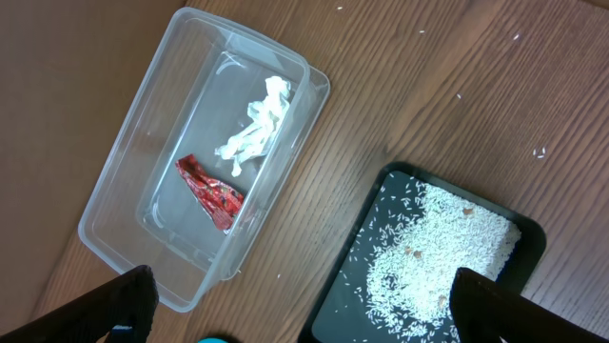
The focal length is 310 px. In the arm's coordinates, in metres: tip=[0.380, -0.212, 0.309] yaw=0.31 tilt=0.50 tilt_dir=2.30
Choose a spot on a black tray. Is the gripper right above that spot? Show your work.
Black tray: at (529, 248)
Spot straight below the gripper: (355, 202)
Error right in the image ≈ 0.195 m
Error up in the image ≈ -0.045 m
Image right, in the arm's axes = (cos(yaw), sin(yaw)) = (cos(0.31), sin(0.31)) = (0.952, 0.305)
Image up, in the arm's axes = (-sin(yaw), cos(yaw)) = (-0.305, 0.952)
Move = error right × image right + error up × image up = 0.195 × (0.952, 0.305) + (-0.045) × (-0.305, 0.952) = (0.199, 0.017) m
Target = tip + move = (0.380, -0.212) + (0.199, 0.017) = (0.579, -0.195) m
Distance to move = √(0.199² + 0.017²) = 0.200 m
Lined up (within 0.02 m)? 0.200 ≥ 0.02, so no
